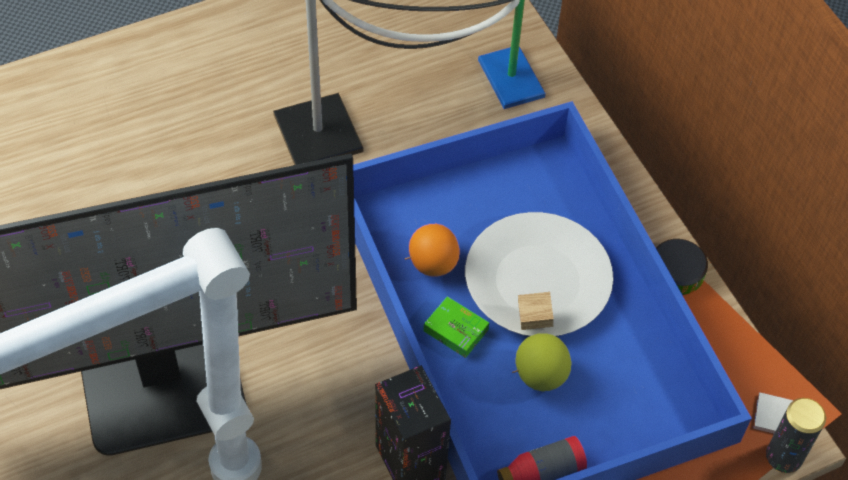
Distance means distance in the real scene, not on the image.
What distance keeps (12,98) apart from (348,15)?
0.619 metres

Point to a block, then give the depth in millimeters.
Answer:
[535,310], 2099 millimeters

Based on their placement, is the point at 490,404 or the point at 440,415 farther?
the point at 490,404

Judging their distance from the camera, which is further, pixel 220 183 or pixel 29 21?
pixel 29 21

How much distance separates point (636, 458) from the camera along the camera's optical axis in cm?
195.7

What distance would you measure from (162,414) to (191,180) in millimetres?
419

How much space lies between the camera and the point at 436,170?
2.298 metres

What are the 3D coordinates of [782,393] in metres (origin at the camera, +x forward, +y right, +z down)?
(2.103, 0.522, 0.223)

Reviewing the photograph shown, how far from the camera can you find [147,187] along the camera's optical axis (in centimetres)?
228.1

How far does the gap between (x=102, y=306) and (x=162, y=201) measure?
179 mm

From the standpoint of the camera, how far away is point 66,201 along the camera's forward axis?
2262mm

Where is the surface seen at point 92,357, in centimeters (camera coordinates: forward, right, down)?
(195.0, -44.7, 15.9)

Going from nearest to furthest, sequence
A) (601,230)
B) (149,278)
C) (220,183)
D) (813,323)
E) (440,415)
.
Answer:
(149,278), (220,183), (440,415), (601,230), (813,323)

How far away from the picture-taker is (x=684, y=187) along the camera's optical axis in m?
2.764

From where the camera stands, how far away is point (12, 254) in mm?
1716

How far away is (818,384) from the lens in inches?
100.29

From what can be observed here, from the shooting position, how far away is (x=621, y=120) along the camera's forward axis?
292.2cm

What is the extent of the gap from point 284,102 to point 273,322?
512 millimetres
